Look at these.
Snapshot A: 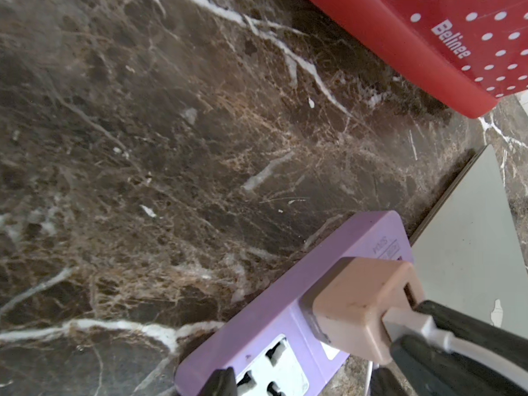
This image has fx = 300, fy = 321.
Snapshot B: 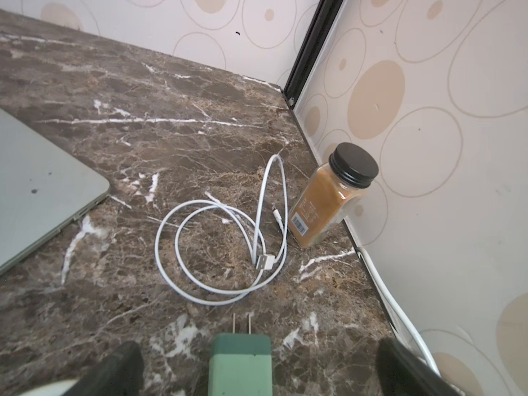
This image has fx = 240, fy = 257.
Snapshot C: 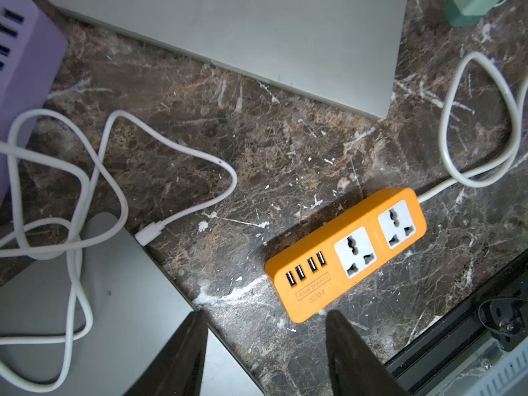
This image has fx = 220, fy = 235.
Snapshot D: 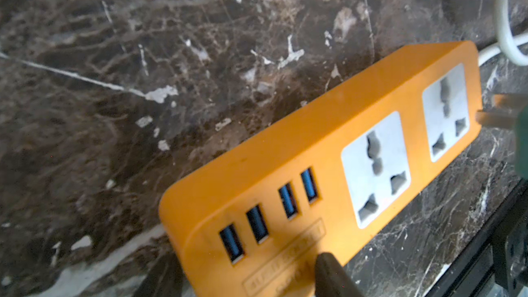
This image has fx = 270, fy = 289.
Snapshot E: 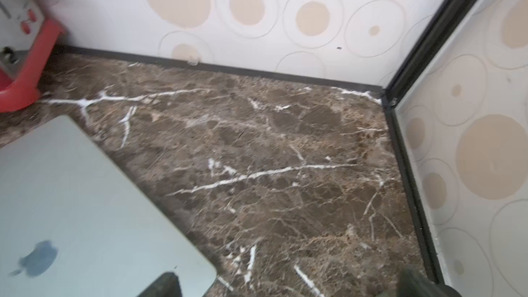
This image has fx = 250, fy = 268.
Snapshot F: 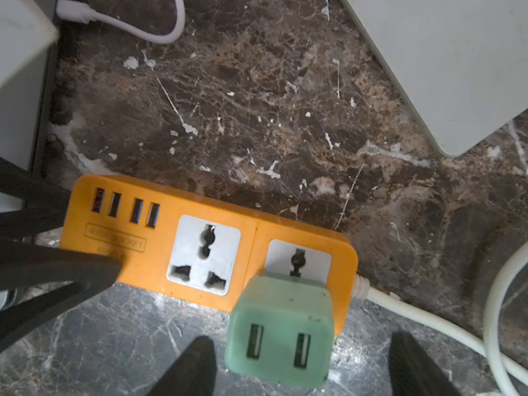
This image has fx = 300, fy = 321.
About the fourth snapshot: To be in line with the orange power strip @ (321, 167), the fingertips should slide 2.7 cm to the right.
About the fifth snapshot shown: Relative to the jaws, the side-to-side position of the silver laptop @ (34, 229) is 28.0 cm to the left.
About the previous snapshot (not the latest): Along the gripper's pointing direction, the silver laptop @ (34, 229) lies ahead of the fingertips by 13.5 cm.
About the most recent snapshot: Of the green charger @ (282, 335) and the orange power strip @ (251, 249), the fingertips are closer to the green charger.
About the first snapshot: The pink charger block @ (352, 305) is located 3.9 cm from the end effector's fingertips.
